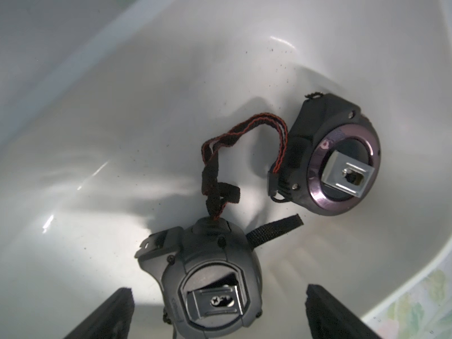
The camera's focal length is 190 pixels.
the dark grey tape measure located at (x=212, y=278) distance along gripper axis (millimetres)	11
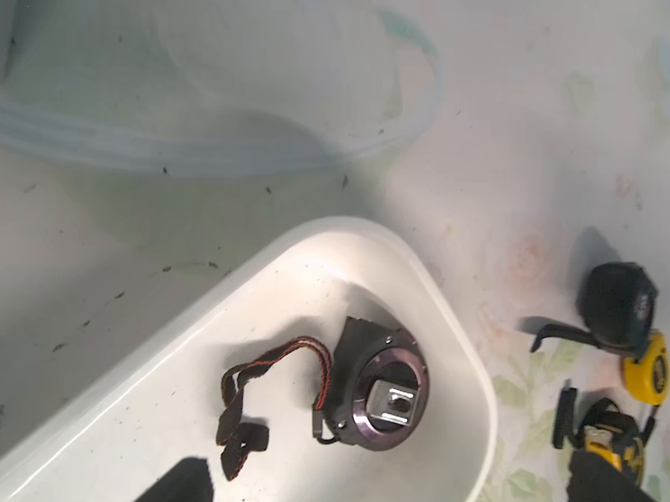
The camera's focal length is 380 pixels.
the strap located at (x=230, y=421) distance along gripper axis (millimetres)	65
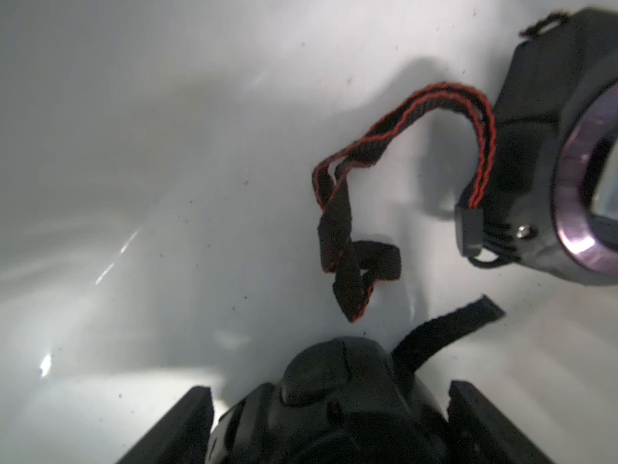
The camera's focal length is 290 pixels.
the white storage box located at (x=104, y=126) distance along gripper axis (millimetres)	27
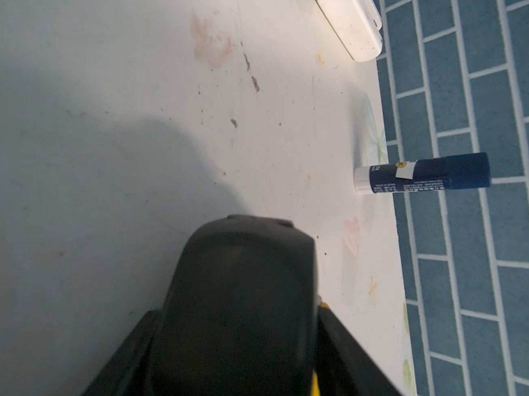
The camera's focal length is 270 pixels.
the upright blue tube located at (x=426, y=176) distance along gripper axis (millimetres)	135
